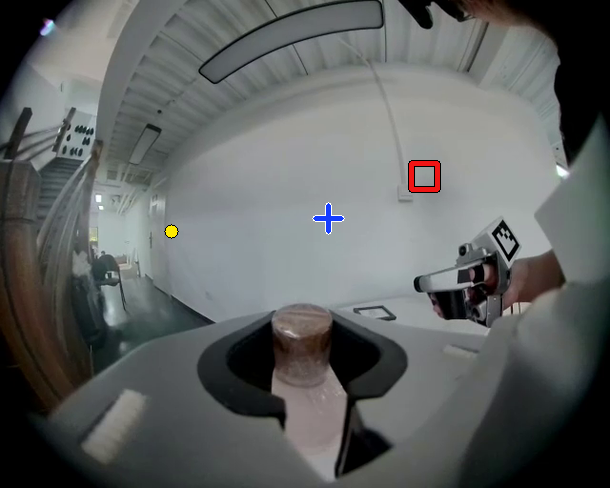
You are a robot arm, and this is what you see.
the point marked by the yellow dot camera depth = 177.9 centimetres
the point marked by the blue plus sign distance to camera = 90.8 centimetres
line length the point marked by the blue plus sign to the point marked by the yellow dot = 239.5 centimetres
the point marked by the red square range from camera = 67.7 centimetres
